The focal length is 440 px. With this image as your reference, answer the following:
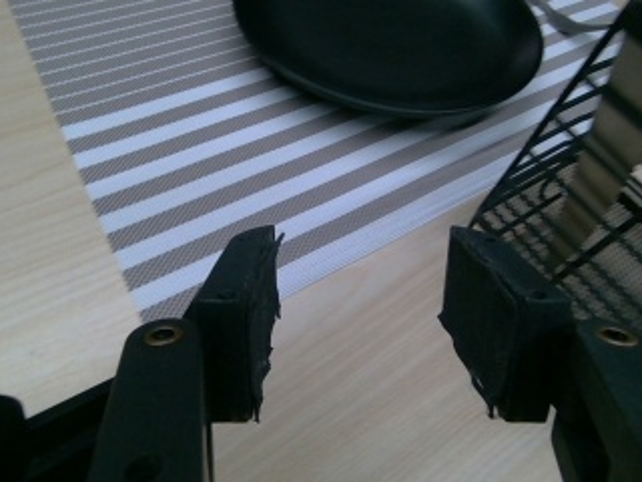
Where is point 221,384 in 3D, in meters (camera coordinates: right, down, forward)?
(-0.018, 0.026, 0.078)

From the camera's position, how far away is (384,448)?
0.173 metres

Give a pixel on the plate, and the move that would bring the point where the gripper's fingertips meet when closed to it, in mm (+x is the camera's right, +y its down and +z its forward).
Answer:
(394, 45), offset (40, -144, 190)

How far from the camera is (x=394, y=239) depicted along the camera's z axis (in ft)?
0.740

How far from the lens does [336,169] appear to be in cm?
24.7

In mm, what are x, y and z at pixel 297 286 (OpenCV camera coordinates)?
(-11, 21, 207)

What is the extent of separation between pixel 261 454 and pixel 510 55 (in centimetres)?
28.6

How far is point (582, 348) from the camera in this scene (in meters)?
0.067

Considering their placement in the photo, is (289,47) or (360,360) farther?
(289,47)

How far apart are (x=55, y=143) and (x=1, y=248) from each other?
0.219 ft

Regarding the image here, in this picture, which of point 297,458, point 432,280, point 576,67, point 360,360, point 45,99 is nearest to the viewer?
point 297,458

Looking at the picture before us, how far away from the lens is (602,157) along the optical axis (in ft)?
0.482

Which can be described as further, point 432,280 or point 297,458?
point 432,280

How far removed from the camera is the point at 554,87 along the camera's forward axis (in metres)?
0.309

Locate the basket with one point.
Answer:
(552, 151)

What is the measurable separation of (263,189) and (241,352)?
0.166 metres

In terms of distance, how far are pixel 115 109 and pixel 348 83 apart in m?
0.140

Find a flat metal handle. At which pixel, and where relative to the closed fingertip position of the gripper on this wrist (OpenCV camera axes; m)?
(616,121), offset (0.083, -0.046, 0.023)

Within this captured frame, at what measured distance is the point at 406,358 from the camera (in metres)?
0.194

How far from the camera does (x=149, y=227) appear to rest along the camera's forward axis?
0.216 metres
